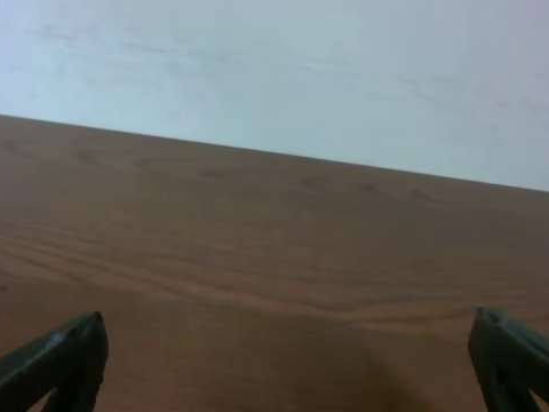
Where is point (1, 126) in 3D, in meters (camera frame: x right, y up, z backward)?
(-0.432, 0.126, -0.595)

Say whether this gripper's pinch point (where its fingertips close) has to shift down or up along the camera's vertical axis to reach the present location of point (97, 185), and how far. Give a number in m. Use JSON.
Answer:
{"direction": "up", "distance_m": 0.059}

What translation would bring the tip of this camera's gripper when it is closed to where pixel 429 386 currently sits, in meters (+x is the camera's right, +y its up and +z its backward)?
(0.114, -0.101, -0.179)

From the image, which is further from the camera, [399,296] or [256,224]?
[256,224]

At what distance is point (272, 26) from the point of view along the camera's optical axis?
1.736ft

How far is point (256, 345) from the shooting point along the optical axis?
0.954ft

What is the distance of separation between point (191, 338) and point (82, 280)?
0.118 m

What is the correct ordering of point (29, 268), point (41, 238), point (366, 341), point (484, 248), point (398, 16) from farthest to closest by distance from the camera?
point (398, 16)
point (484, 248)
point (41, 238)
point (29, 268)
point (366, 341)

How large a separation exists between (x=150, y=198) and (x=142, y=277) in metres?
0.141

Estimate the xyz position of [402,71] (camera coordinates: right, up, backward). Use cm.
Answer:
(18.7, 19.6, -53.5)

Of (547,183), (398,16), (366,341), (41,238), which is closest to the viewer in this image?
(366,341)

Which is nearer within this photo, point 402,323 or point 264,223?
point 402,323

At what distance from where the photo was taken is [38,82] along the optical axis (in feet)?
2.042

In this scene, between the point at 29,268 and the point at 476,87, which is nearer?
the point at 29,268

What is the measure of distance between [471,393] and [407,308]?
0.086m

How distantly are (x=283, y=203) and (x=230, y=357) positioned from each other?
0.236 meters

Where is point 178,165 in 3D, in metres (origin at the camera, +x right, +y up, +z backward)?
(-0.138, 0.059, -0.542)

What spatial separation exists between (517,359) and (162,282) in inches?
12.09

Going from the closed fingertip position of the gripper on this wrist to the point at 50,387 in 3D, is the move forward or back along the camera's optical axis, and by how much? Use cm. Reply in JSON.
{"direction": "back", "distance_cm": 1.9}

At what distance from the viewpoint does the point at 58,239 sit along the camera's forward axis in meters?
0.375

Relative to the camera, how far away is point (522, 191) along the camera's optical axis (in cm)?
58.9

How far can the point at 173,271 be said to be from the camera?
35.3 cm

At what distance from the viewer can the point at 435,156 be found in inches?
23.23

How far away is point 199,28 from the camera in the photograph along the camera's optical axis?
0.545m

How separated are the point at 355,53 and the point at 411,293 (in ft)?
1.155

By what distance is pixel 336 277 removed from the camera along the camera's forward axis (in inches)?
14.54

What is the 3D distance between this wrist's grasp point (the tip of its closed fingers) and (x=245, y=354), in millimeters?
205
